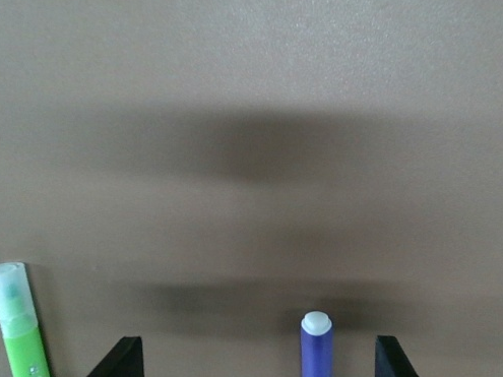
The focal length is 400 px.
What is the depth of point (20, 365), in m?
0.202
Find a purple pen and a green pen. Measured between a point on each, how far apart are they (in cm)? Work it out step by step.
Purple pen: at (317, 374), depth ≈ 20.1 cm
Green pen: at (18, 333), depth ≈ 19.8 cm
Gap in the image plane ≈ 15.3 cm
Depth gap = 20.1 − 19.8 = 0.3 cm
Distance = √(gap in the image plane² + depth gap²) = √(15.3² + 0.3²) = 15.3 cm
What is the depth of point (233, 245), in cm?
19.0
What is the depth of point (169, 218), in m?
0.188
